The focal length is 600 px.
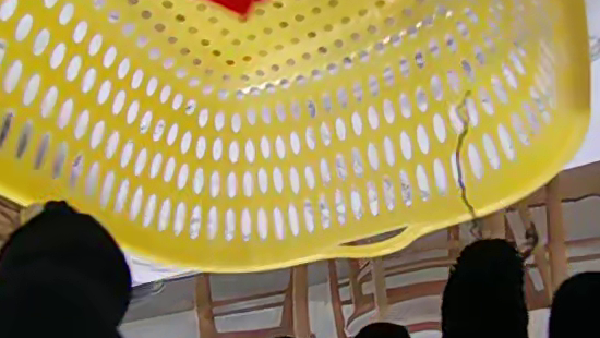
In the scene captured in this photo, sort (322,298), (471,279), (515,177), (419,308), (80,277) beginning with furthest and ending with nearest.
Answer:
(322,298)
(419,308)
(515,177)
(471,279)
(80,277)

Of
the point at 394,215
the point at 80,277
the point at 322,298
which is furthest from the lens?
the point at 322,298

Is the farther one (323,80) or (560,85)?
(323,80)

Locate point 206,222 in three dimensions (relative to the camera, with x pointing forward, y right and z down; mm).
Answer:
(234, -36, 22)

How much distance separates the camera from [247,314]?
0.698 metres

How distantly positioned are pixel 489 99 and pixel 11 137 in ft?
0.503

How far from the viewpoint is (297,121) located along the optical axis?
9.45 inches

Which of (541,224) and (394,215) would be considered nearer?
(394,215)

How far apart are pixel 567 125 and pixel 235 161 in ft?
0.411

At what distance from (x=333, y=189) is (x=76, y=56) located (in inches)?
3.94

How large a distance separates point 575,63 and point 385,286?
523mm

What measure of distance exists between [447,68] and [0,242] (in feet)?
0.651

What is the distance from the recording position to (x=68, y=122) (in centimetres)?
20.3

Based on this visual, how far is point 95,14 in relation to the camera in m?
0.201

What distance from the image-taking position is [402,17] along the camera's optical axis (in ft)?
0.714

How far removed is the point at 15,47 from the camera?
185 millimetres

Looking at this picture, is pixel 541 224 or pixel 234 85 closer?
pixel 234 85

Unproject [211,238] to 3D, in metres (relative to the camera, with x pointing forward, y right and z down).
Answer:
(0.232, -0.034, 0.027)

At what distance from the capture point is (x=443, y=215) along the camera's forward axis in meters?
0.211

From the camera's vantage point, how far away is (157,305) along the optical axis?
0.756 meters

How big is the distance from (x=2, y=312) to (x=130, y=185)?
15.2 centimetres

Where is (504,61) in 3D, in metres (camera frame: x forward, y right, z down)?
(0.198, 0.067, -0.035)

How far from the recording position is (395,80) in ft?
0.746
